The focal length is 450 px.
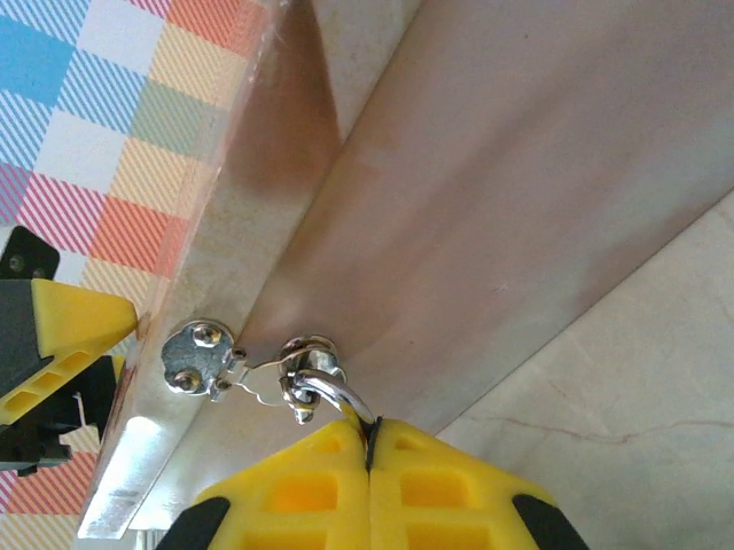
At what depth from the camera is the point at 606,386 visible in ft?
0.31

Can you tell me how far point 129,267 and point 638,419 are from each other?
0.66m

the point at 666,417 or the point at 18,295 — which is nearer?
the point at 666,417

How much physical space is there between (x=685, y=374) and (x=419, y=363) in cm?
5.2

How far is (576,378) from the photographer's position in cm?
10.1

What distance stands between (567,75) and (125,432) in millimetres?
124

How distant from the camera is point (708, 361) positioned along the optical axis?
7.9 cm

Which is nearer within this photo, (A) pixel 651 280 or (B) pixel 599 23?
(B) pixel 599 23

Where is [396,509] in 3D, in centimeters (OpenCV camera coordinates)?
(0.5, 3.2, 6.1)

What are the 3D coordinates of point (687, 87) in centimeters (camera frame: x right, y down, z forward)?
(4.8, -2.8, 6.6)

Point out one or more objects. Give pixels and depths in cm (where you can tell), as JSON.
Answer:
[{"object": "silvery hasp", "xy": [197, 358], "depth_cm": 9.1}, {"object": "staple ring", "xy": [301, 364]}]

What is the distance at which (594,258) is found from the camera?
0.09 meters

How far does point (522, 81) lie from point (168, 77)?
2.304 feet

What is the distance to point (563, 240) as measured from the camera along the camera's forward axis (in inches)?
3.29

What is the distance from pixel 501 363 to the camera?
113 mm

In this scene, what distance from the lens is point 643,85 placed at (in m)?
0.06

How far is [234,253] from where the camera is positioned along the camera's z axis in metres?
0.07

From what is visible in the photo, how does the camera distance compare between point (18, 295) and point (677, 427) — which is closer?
point (677, 427)
